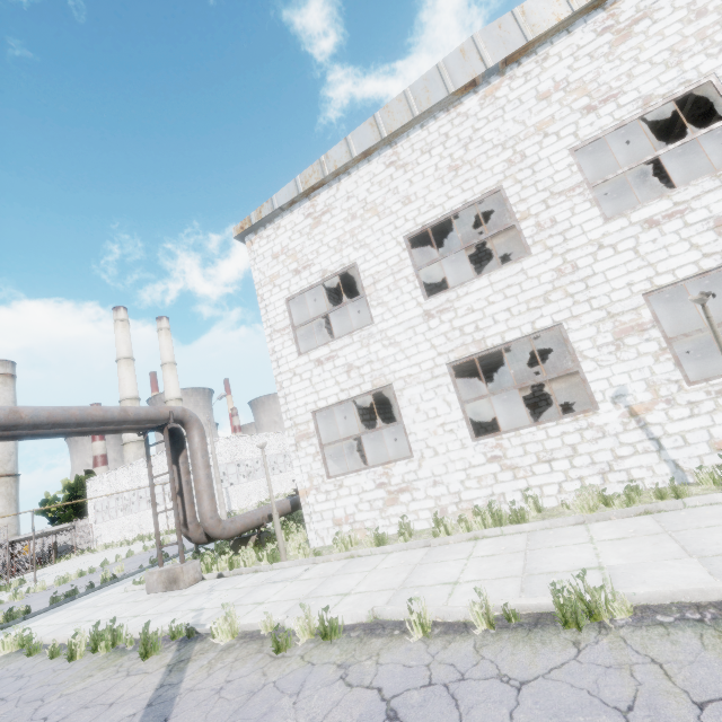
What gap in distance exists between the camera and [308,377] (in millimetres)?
11578

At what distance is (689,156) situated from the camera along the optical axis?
15273mm

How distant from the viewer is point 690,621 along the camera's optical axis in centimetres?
333

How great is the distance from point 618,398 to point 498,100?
27.2 ft

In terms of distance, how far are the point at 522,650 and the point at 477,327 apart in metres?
7.03

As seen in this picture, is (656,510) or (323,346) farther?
(323,346)

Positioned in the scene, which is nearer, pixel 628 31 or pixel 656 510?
pixel 656 510

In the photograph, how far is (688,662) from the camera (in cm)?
287

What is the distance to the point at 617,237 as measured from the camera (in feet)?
26.8

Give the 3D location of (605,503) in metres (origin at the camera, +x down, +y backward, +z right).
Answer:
(2.81, -7.11, 4.81)

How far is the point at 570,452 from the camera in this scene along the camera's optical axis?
8.15 meters

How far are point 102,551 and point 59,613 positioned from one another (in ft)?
99.4

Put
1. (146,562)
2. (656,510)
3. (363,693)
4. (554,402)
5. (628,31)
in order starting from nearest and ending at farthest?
(363,693) → (656,510) → (628,31) → (554,402) → (146,562)

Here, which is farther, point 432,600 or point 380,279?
point 380,279

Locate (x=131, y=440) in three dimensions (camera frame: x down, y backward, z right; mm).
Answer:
(10892, -49438, -31439)

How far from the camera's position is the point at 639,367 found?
7.75 metres

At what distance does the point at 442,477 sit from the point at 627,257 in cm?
669

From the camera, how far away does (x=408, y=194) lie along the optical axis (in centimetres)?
1066

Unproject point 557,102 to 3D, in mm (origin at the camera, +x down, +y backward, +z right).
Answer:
(-6505, -9070, 4946)

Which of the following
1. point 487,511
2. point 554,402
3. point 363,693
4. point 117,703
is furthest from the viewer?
point 554,402

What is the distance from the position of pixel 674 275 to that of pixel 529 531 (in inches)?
242

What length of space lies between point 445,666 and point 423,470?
19.7 feet

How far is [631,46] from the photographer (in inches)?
333
